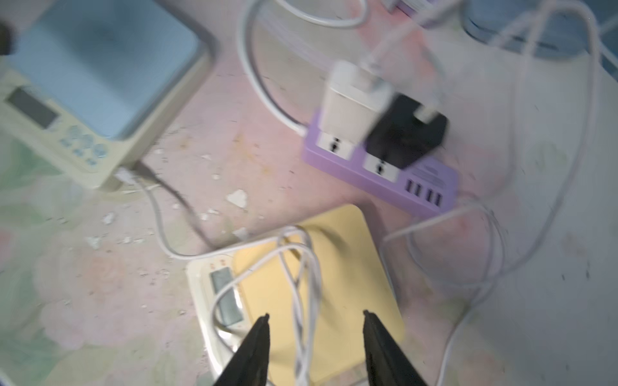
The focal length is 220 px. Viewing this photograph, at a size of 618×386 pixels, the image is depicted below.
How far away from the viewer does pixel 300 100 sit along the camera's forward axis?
0.825 ft

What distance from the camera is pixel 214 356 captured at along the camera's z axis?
194mm

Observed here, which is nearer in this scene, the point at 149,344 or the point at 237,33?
the point at 149,344

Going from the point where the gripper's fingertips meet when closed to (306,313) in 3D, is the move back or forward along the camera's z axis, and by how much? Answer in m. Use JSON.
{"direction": "forward", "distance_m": 0.093}

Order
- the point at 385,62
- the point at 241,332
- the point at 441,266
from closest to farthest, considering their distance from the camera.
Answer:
the point at 241,332 < the point at 441,266 < the point at 385,62

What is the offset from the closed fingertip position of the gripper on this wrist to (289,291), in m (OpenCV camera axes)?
(-0.020, 0.024, 0.096)

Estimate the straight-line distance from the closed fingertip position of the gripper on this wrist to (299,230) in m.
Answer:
0.10

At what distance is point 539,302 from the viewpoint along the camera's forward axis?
24.7cm

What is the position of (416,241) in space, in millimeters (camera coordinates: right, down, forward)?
(117, 43, 243)

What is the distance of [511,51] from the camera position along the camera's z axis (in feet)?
0.91

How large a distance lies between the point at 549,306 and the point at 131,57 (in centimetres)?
50.5

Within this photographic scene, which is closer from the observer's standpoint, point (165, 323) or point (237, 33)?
point (165, 323)

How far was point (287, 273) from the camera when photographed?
0.19 metres

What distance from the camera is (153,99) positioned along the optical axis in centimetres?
20.2

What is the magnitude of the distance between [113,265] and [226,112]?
7.20 inches

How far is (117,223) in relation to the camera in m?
0.22

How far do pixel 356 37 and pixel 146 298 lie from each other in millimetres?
357

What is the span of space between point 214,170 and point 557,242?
0.41 m

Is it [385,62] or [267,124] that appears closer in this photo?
[267,124]

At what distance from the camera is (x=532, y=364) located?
9.33 inches

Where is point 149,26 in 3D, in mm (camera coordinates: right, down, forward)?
(-160, -159, 213)

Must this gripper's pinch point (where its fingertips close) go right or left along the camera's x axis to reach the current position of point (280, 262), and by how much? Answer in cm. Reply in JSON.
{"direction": "left", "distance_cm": 2.8}

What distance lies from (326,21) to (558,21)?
0.914 ft

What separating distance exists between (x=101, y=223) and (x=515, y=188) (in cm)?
45.9

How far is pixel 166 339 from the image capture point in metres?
0.21

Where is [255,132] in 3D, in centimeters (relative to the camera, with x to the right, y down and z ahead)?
(-6.3, -7.0, 24.1)

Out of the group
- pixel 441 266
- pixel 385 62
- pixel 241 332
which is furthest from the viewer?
pixel 385 62
